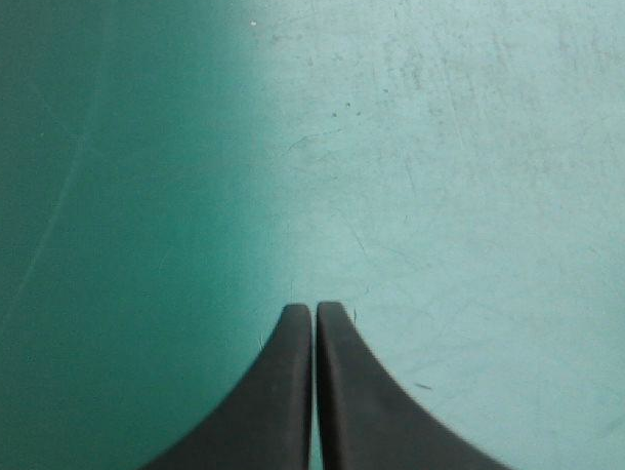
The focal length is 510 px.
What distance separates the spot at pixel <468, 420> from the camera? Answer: 0.265 metres
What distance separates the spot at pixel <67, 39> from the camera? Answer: 0.360 metres
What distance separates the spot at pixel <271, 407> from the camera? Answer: 0.076 metres
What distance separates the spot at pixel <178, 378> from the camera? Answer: 0.271 metres
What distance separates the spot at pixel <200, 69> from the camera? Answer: 0.351 metres
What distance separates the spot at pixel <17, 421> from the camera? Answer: 0.262 metres
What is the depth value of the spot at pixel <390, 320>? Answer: 0.284 metres
